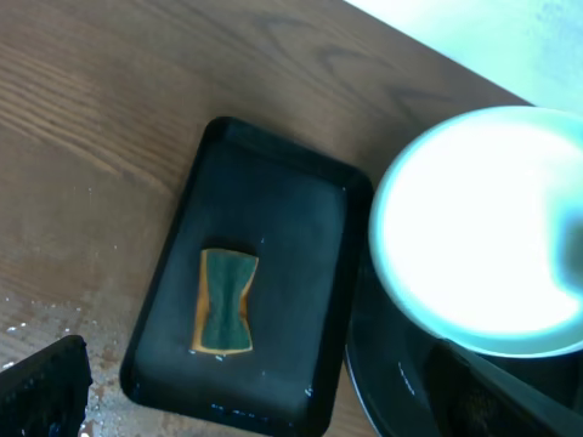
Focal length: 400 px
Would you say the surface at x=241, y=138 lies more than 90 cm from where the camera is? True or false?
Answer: False
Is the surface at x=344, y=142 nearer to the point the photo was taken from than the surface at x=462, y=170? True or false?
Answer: False
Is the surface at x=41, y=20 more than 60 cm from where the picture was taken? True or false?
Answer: False
